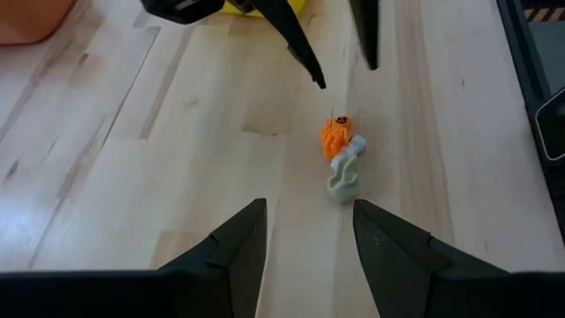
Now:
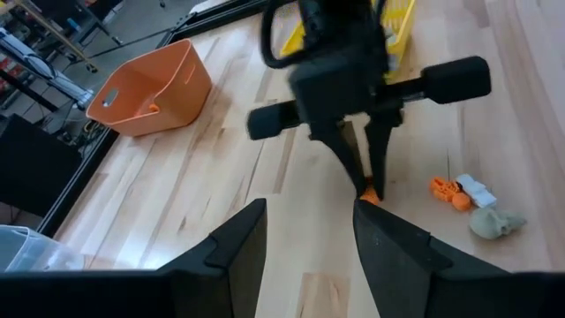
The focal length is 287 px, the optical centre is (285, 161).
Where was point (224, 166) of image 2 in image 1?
[82, 101]
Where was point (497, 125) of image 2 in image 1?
[382, 84]
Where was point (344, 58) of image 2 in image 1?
moved
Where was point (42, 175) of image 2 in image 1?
out of view
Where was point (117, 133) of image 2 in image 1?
out of view
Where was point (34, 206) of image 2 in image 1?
out of view
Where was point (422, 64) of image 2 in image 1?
[325, 10]
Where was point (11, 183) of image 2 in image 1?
out of view
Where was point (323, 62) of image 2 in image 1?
moved
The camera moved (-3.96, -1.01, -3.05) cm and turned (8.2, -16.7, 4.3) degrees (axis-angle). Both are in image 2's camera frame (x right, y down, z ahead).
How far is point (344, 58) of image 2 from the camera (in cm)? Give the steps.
Same point in image 1: it moved, so can't triangulate
Depth ≈ 16.2 cm
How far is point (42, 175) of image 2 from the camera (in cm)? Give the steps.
Same point in image 1: out of view, so can't triangulate
Depth ≈ 207.6 cm
